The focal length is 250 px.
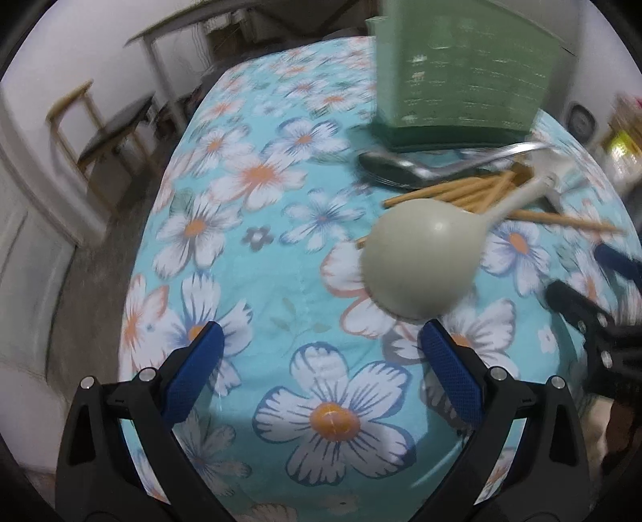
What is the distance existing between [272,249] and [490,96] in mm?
211

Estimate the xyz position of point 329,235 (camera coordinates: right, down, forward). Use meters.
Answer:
(0.004, -0.012, 0.139)

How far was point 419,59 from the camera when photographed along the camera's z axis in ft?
0.376

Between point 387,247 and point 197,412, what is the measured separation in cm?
12.0

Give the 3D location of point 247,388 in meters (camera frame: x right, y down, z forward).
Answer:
(-0.034, 0.061, 0.097)

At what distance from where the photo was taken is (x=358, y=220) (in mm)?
142

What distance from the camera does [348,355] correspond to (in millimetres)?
104

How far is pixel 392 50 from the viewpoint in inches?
4.44

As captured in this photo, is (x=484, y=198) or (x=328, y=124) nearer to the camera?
(x=484, y=198)

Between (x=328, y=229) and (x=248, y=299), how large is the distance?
59mm

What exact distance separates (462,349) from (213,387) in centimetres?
11.1

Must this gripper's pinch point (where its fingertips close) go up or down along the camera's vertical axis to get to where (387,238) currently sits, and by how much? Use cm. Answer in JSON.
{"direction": "up", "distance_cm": 4.2}

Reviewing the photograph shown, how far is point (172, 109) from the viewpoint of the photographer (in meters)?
0.735

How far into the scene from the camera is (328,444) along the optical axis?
82 millimetres

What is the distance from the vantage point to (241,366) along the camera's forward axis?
0.338ft

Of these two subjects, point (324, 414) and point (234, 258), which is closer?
point (324, 414)

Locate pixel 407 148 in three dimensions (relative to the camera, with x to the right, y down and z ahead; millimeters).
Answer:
(68, -86, 176)

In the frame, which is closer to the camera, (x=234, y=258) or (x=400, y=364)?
(x=400, y=364)

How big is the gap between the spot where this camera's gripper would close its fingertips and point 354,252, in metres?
0.040

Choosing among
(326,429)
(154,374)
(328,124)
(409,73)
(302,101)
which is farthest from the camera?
(302,101)

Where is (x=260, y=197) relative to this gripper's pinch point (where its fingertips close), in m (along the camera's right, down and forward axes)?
(-0.041, -0.073, 0.026)

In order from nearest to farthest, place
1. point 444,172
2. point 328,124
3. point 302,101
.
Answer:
1. point 444,172
2. point 328,124
3. point 302,101

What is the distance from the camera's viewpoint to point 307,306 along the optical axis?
11.8 centimetres

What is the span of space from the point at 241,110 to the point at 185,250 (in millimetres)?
183

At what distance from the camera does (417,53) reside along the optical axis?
0.111 m

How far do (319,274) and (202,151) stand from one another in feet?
0.532

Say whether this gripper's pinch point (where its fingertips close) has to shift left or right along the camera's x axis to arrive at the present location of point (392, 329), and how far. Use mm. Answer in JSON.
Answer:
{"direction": "right", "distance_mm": 33}
